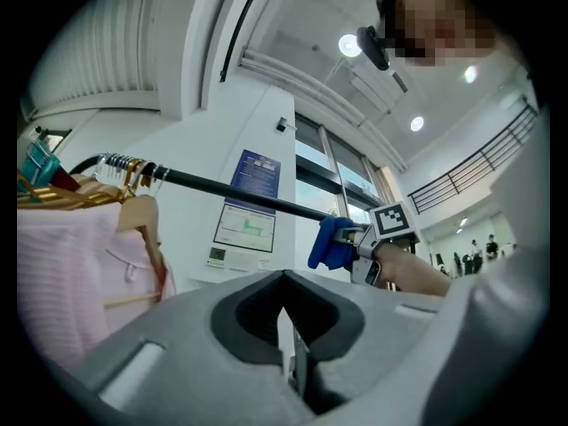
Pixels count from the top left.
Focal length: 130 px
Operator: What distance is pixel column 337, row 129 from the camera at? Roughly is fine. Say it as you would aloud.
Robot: two thousand seven hundred eighteen millimetres
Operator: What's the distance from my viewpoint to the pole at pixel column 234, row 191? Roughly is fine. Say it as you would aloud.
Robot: two hundred twenty-three millimetres
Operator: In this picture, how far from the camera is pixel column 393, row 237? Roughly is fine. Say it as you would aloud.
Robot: one hundred sixty-seven millimetres
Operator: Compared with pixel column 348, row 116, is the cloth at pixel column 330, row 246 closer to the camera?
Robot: yes
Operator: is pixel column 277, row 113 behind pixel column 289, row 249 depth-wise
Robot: yes
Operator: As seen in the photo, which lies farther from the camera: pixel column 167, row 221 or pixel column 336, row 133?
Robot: pixel column 336, row 133
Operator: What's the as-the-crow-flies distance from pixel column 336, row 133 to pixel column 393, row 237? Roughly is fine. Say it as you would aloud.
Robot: three thousand five hundred sixty-two millimetres
